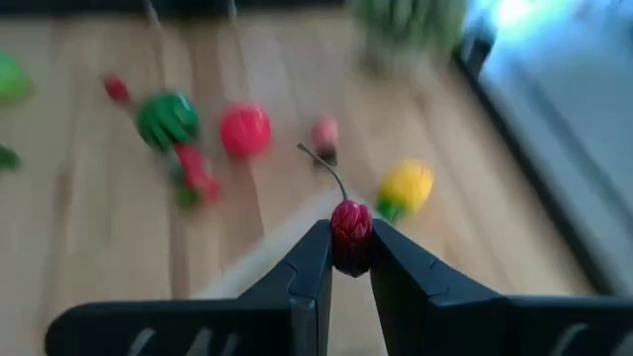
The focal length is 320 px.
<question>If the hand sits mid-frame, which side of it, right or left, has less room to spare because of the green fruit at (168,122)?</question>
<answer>left</answer>
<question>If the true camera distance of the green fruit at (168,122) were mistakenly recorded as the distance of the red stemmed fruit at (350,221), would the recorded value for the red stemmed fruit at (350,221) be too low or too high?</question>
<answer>too high</answer>
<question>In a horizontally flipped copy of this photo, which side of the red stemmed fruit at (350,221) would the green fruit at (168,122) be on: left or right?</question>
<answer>right</answer>
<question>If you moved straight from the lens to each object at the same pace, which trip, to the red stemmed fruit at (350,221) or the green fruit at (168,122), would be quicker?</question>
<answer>the red stemmed fruit</answer>
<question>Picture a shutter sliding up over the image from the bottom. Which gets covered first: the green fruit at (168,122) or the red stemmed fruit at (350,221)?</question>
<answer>the red stemmed fruit</answer>
